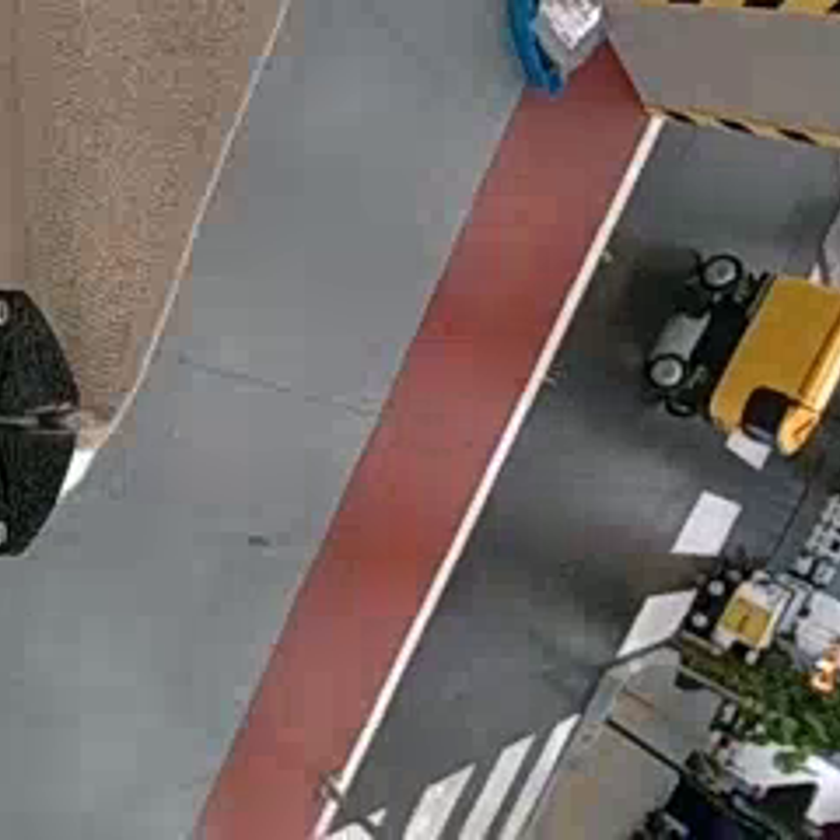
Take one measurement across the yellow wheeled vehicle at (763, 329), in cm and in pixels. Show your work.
Physical size ≈ 73.9 cm
Edge pixels: (727, 427), (783, 276)
Size in the image = √((783 − 727)² + (427 − 276)²) = 161 px
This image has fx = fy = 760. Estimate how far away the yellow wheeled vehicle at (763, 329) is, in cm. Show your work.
Depth = focal length × physical size / size in the image = 760 × 73.9 / 161 = 348.8 cm
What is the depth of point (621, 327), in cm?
334.1
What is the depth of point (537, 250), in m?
2.515
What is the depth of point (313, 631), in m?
2.447
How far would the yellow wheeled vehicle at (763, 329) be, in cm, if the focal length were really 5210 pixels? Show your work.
Depth = focal length × physical size / size in the image = 5210 × 73.9 / 161 = 2391.4 cm
